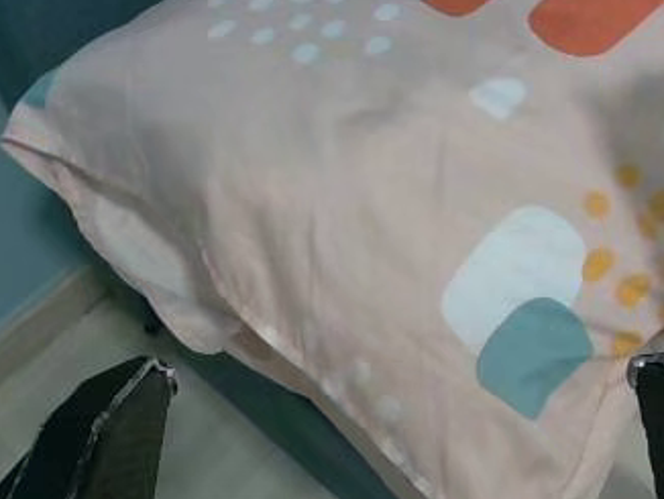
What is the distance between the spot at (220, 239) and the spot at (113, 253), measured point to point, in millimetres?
117mm
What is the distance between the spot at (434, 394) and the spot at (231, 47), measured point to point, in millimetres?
209mm
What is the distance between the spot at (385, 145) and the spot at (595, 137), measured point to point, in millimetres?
96mm
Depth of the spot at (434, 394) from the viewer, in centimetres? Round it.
35cm
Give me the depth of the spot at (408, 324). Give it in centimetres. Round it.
36cm
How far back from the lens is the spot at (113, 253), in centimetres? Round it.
49cm
